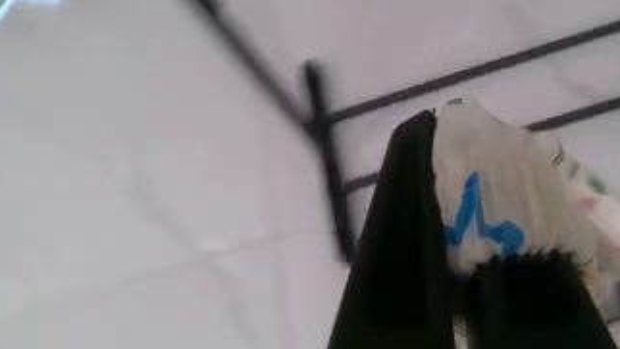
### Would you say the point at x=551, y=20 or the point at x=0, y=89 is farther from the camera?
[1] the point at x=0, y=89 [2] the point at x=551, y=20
[1]

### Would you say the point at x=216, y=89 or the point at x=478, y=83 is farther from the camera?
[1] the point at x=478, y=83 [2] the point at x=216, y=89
[2]

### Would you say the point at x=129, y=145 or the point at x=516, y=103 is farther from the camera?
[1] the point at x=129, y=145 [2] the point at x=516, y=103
[1]

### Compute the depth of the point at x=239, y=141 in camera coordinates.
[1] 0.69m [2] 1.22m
[2]

